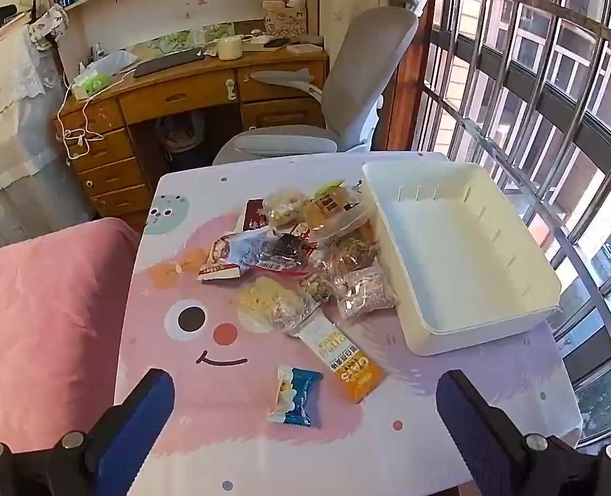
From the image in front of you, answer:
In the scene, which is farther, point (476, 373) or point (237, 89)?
point (237, 89)

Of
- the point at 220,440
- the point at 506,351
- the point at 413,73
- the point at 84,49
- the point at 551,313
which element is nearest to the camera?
the point at 220,440

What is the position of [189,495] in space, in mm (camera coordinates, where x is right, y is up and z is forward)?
(-136, -284, 275)

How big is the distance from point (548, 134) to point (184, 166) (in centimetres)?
166.3

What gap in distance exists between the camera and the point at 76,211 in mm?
1354

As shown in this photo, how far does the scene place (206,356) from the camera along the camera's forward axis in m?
0.40

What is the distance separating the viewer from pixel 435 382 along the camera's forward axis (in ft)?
1.20

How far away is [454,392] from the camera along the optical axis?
0.10 metres

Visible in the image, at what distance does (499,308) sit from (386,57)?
0.58 metres

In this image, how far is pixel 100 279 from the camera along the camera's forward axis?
67.1 centimetres

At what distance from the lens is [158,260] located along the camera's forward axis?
0.51 metres

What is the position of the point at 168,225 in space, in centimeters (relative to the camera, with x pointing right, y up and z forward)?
(-25.7, 4.7, 56.7)

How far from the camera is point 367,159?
2.280 feet

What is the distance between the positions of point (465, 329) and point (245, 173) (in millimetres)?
520

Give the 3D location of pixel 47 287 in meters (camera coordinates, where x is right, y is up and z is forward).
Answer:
(-0.654, -0.080, 0.621)

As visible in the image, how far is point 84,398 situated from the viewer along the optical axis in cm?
49.6

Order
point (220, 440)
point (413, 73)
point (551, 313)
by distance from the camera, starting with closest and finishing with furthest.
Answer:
point (220, 440) → point (551, 313) → point (413, 73)

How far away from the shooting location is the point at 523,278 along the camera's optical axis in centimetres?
44.0

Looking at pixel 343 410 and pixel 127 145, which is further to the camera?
pixel 127 145

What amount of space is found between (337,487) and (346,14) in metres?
1.27

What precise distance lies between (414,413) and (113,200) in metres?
1.59

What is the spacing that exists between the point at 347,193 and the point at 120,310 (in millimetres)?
631

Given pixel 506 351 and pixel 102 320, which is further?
pixel 102 320
